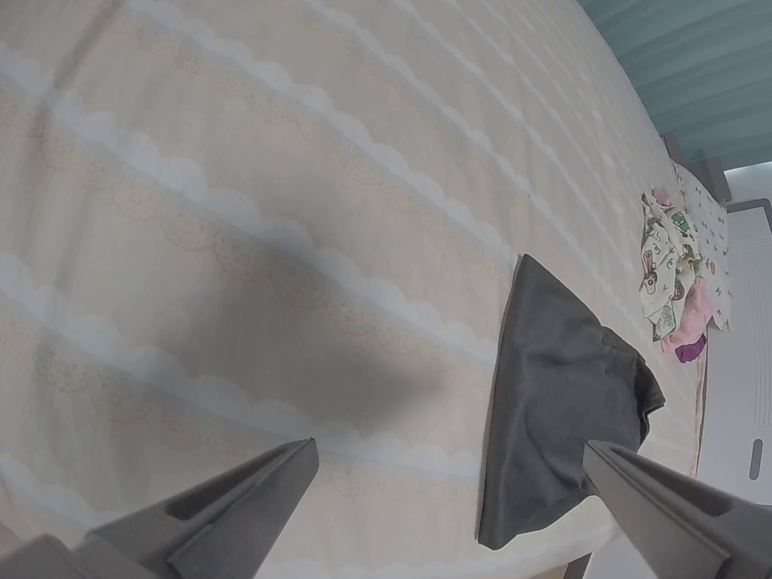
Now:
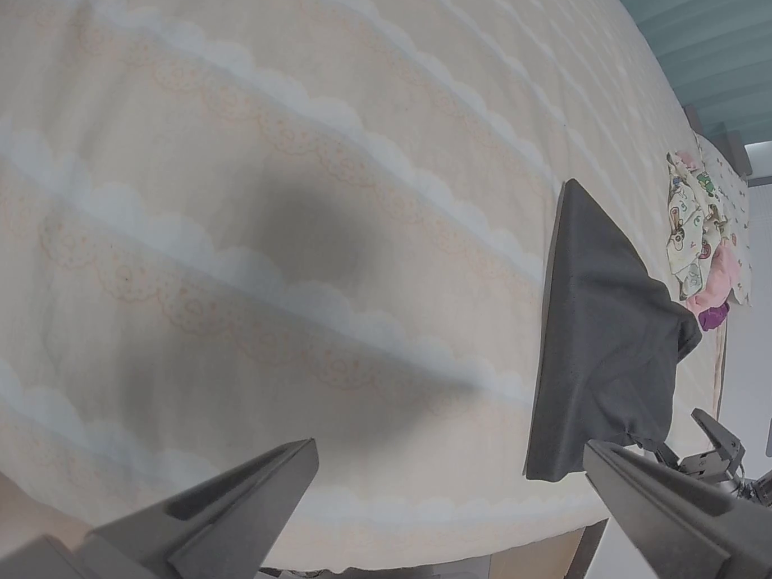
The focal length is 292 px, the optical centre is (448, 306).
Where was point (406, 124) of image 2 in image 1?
[358, 232]
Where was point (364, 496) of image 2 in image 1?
[329, 565]
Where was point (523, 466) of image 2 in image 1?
[474, 531]
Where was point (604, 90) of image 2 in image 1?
[575, 143]
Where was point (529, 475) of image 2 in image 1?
[479, 539]
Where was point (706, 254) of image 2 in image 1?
[679, 295]
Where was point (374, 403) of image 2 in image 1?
[333, 494]
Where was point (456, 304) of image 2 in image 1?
[407, 401]
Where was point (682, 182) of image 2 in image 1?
[656, 223]
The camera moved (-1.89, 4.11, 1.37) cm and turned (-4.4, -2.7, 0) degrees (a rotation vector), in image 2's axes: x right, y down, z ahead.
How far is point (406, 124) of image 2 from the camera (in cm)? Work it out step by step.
Same point in image 1: (358, 232)
Lens distortion: too large to triangulate
Estimated depth ≈ 13.0 cm
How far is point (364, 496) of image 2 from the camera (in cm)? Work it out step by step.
Same point in image 1: (329, 565)
Lens distortion: too large to triangulate
Estimated depth ≈ 11.1 cm
